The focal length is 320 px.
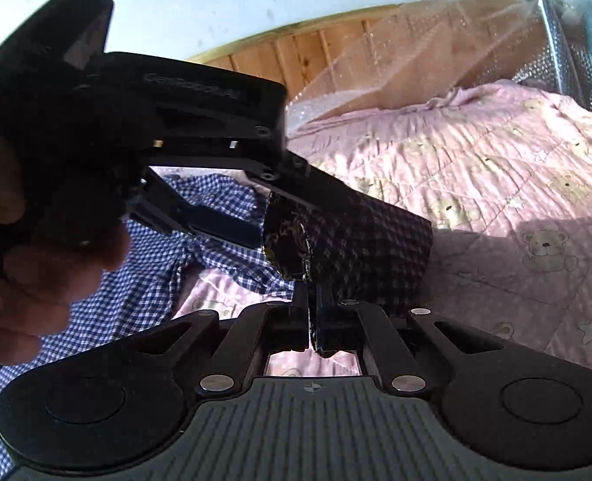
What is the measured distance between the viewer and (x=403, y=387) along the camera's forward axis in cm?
5.8

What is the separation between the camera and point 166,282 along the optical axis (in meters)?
0.37

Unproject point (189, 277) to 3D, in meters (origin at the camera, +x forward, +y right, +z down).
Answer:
(0.375, -0.128, 0.045)

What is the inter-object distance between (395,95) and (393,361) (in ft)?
2.04

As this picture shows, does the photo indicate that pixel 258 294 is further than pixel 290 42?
No

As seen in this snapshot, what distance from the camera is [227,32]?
52.6 cm

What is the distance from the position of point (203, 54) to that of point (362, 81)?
0.32 m

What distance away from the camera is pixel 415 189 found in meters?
0.40

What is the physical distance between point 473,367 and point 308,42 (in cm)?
61.5

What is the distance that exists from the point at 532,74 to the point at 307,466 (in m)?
0.77

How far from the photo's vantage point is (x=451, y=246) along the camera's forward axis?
297mm

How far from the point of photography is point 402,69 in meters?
0.54

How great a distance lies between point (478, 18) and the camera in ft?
1.54

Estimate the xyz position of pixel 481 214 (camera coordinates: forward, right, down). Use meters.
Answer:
(0.319, 0.205, -0.027)

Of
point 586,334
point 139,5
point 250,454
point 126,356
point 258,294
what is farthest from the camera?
point 139,5

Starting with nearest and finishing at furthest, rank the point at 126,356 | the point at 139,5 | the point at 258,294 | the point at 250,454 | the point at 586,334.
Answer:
the point at 250,454, the point at 126,356, the point at 586,334, the point at 258,294, the point at 139,5

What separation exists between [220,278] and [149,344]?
0.29 m

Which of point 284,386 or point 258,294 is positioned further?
point 258,294

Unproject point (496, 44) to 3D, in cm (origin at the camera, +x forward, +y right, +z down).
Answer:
(48.7, 40.8, -40.3)

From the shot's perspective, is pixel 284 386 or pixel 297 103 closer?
pixel 284 386

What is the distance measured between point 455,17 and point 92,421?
2.401 feet

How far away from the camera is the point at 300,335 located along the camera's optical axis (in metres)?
0.09

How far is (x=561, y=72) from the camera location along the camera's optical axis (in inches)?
18.00
